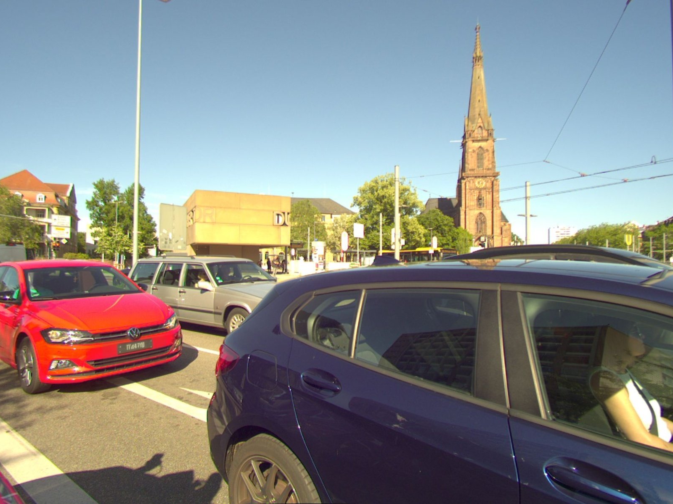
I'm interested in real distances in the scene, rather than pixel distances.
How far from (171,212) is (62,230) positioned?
3658cm

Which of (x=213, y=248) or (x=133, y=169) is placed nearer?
(x=133, y=169)

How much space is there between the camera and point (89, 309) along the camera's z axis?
15.1 feet

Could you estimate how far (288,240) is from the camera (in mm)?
40725

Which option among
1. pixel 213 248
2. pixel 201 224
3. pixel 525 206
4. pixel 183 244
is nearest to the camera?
pixel 183 244

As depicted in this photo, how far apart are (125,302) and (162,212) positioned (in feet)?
33.6

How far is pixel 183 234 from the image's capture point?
15151mm

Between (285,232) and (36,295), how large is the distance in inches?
1381

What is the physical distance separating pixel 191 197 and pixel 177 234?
26.2 m

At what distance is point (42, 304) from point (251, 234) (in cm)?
3496

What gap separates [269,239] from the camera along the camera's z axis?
131 ft

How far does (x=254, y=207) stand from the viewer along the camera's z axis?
39317 millimetres

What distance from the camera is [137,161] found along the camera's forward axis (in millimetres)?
16037

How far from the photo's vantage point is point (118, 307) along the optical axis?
4.79 metres

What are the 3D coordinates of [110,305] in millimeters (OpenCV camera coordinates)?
(-2701, 619, 4840)

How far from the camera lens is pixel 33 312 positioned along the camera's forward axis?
438cm

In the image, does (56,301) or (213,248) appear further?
(213,248)

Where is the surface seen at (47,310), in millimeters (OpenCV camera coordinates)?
(-3133, 618, 4341)

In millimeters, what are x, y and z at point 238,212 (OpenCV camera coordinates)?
(-9195, -3594, 38629)

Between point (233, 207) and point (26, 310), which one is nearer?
point (26, 310)

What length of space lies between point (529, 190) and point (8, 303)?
3252 centimetres

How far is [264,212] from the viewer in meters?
39.8

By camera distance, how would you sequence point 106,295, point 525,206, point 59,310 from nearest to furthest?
1. point 59,310
2. point 106,295
3. point 525,206
